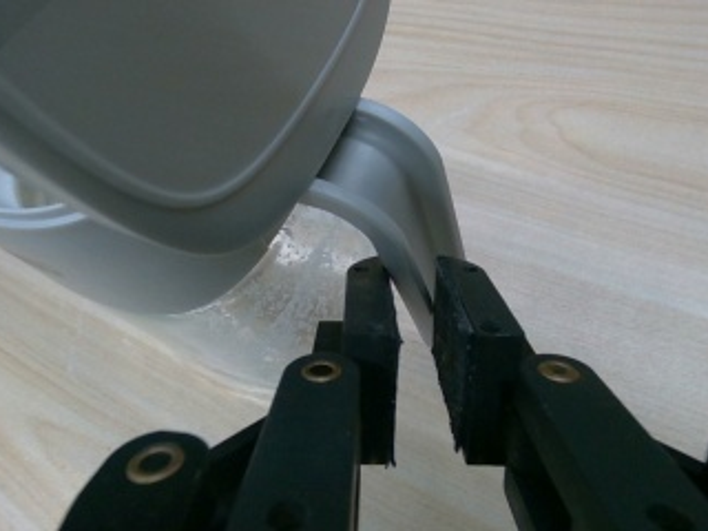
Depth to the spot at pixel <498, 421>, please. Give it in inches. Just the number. 3.0
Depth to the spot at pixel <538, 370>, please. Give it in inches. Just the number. 2.8
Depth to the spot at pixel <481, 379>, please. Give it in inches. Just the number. 2.9
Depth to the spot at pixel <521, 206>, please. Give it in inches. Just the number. 6.9
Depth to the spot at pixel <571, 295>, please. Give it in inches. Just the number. 6.1
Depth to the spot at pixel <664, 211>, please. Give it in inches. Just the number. 6.4
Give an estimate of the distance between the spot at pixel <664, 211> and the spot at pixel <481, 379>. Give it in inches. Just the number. 5.1
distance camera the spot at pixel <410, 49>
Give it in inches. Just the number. 9.1
